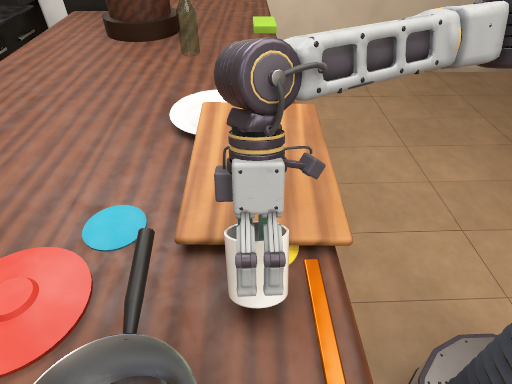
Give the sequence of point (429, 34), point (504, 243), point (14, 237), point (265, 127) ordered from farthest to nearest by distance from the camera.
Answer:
point (504, 243)
point (14, 237)
point (429, 34)
point (265, 127)

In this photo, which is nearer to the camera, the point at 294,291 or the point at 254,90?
the point at 254,90

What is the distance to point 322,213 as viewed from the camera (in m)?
0.595

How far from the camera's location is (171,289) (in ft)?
1.667

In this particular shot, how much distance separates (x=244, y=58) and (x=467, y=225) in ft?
6.607

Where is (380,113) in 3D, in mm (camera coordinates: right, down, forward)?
(1070, -674, 2870)

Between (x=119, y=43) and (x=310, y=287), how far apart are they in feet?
4.286

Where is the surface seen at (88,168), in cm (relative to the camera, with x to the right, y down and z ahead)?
(-36.8, -5.2, 73.3)

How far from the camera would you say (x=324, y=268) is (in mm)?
539

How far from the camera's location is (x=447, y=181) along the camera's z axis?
2.182 metres

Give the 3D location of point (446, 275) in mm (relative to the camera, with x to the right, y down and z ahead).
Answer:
(932, 408, 1634)

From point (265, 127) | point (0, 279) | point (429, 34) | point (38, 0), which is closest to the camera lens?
point (265, 127)

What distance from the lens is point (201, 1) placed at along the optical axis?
192.8 cm

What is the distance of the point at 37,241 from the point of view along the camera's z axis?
57.7cm

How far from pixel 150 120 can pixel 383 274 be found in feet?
4.312

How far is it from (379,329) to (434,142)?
1683 mm

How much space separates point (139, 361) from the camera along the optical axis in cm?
39.5

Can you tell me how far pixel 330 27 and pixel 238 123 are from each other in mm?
3343

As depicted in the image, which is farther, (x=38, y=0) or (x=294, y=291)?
(x=38, y=0)

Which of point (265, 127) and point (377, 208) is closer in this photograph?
point (265, 127)

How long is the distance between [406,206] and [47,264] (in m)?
1.920

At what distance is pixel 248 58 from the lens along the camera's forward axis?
0.304 meters

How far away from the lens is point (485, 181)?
2.185 meters
